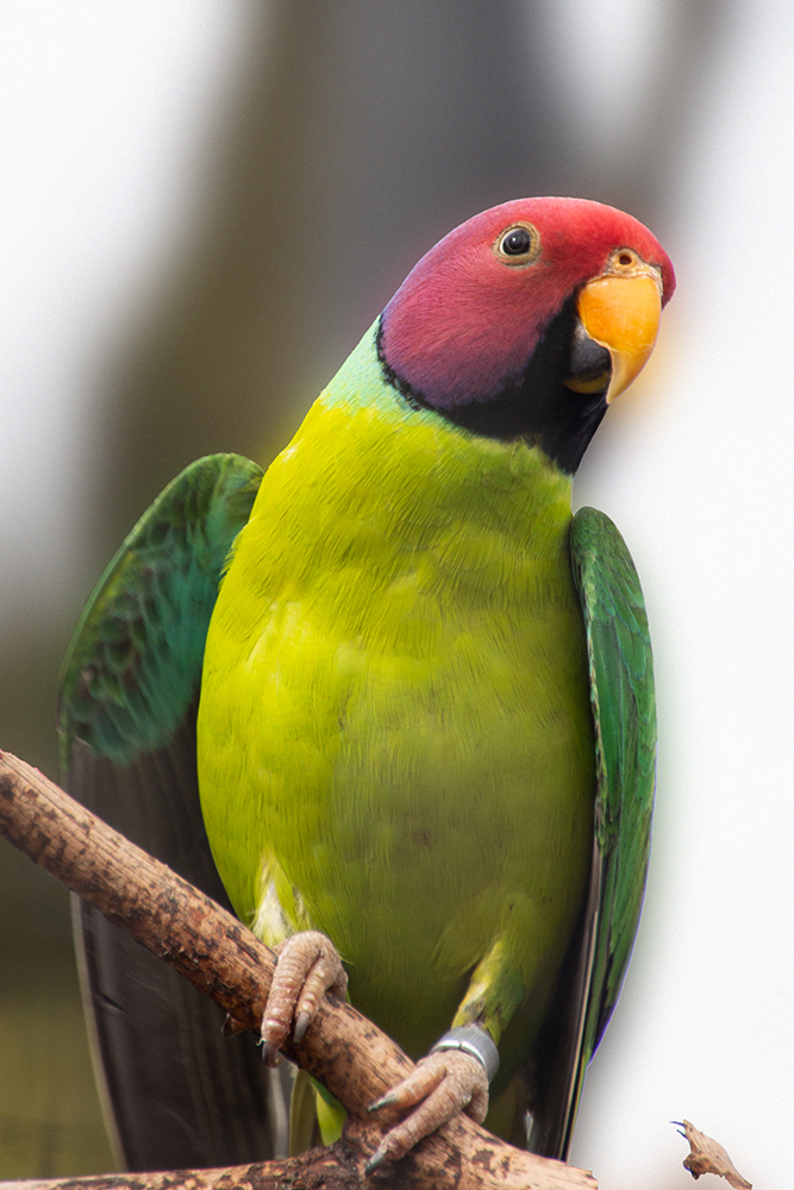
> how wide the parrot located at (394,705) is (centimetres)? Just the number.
7
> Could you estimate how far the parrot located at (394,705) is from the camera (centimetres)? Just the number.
16
